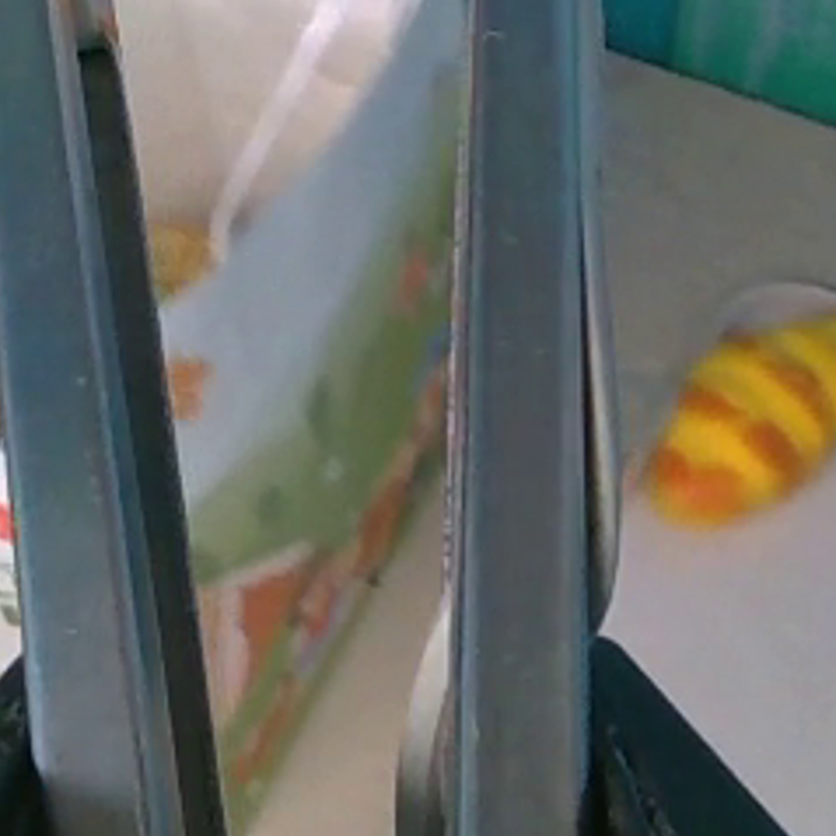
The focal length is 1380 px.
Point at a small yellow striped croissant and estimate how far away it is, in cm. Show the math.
Location: (771, 407)
Edge pixels: (705, 354), (819, 467)
Size in pixels = √((819 - 705)² + (467 - 354)²) = 161 px
True size ≈ 6.1 cm
Distance = focal length · true size / size in pixels = 1380 · 6.1 / 161 = 52.3 cm
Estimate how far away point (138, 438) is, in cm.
8.7
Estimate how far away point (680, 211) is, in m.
0.638
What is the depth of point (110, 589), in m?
0.081
